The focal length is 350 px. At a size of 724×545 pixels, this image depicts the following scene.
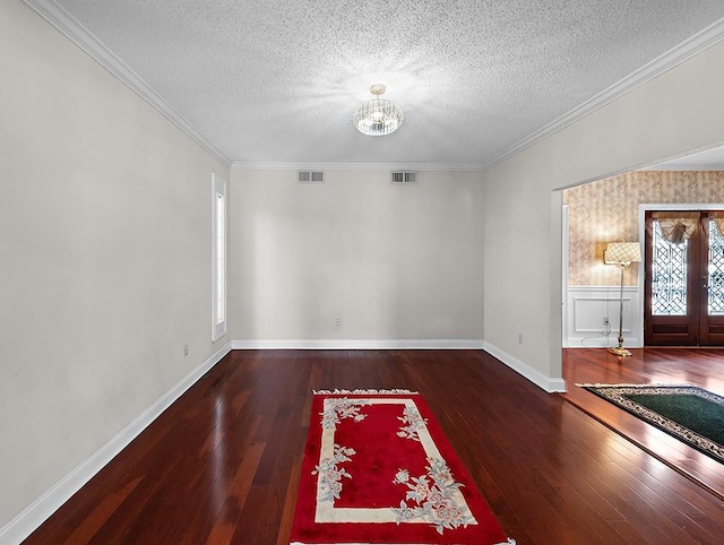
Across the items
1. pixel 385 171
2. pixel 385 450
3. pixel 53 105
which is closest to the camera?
pixel 53 105

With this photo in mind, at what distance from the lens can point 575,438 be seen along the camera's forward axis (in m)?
2.72

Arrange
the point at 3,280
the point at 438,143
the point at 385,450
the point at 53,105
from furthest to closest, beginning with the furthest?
the point at 438,143
the point at 385,450
the point at 53,105
the point at 3,280

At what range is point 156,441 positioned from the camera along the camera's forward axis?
2.65m

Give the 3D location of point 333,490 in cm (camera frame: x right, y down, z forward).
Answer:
(-17, 130, 206)

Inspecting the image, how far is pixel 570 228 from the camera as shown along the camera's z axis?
18.0 feet

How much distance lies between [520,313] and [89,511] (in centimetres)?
428

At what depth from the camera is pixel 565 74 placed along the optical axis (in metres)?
2.59

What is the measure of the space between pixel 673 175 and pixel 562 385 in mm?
4318

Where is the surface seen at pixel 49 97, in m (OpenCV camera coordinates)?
(-1.74, -0.97, 1.92)

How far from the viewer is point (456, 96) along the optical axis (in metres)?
2.98

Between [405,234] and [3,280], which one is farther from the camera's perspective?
[405,234]

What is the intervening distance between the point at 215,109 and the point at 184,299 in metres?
1.93

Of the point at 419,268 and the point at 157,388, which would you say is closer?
the point at 157,388

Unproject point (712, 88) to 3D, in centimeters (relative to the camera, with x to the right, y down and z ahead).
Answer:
(211, -111, 209)

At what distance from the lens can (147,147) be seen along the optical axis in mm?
2936

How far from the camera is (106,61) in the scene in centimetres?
235

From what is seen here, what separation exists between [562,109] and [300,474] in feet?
12.2

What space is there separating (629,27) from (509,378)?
11.1ft

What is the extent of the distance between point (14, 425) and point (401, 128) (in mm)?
3710

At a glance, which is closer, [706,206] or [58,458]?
[58,458]

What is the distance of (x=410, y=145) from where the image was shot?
428cm

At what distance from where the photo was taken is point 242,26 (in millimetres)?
2059
